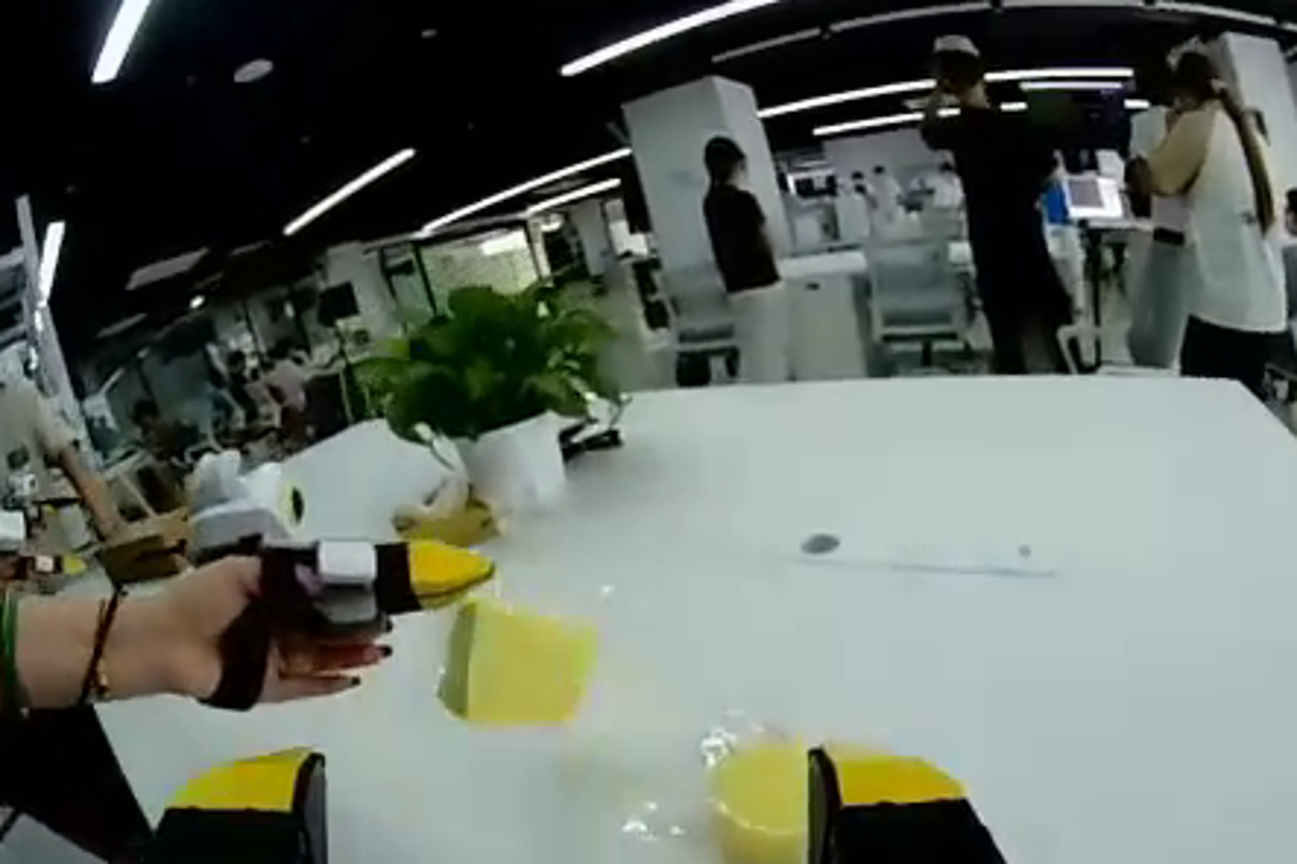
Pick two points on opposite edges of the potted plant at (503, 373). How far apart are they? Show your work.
Actual size ≈ 25.9 cm
Edge pixels: (451, 441), (564, 296)
Size in the image = sqrt((564 - 451)^2 + (441 - 296)^2) = 184 px
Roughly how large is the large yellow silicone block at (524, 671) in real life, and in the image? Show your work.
Actual size ≈ 8.2 cm
Edge pixels: (448, 651), (584, 688)
Size in the image = sqrt((584 - 448)^2 + (688 - 651)^2) = 141 px
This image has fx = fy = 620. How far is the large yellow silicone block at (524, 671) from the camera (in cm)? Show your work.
Distance from the camera = focal length * actual size / size in the image = 620 * 8.2 / 141 = 36.1 cm
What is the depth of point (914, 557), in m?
0.52
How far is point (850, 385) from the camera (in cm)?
105.2
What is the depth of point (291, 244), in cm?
527.9
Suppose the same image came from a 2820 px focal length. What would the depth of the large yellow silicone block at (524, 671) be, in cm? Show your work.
Distance from the camera = focal length * actual size / size in the image = 2820 * 8.2 / 141 = 164.0 cm
